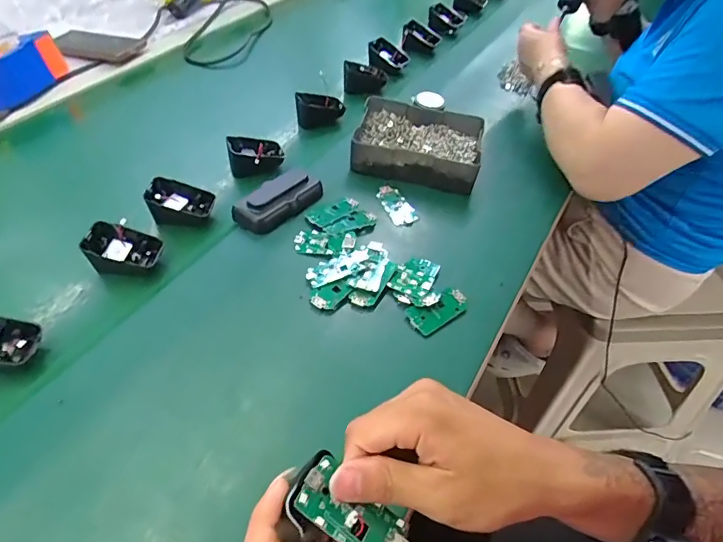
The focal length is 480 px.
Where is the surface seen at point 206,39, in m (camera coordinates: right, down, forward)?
(-0.298, -0.445, 0.920)

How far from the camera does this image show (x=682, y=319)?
0.803m

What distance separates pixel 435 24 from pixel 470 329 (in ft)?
2.374

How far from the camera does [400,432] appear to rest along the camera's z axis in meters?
0.252

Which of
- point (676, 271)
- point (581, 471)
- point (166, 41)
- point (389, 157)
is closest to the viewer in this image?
point (581, 471)

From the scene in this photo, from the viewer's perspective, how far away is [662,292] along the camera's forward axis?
2.388ft

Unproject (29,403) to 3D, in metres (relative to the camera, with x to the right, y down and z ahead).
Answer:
(-0.269, 0.107, 0.389)

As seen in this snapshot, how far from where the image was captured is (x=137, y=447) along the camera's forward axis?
366mm

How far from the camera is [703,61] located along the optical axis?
0.501 m

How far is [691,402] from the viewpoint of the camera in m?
0.940

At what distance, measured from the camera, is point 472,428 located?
0.822 feet

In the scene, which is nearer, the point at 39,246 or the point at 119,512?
the point at 119,512

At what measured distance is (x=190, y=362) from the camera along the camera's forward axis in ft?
1.375

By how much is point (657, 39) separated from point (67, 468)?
0.826 meters

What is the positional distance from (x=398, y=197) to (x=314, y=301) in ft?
0.635

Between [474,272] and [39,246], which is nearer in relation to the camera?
[474,272]

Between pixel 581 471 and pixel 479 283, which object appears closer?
pixel 581 471

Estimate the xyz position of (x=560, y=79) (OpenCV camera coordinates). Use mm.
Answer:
(261, -251, 629)

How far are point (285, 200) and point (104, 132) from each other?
473 millimetres

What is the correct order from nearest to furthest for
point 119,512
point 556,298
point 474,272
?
1. point 119,512
2. point 474,272
3. point 556,298

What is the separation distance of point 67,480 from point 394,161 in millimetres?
458

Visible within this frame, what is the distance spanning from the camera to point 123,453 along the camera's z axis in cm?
36.1

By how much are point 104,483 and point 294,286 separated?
22.6 centimetres
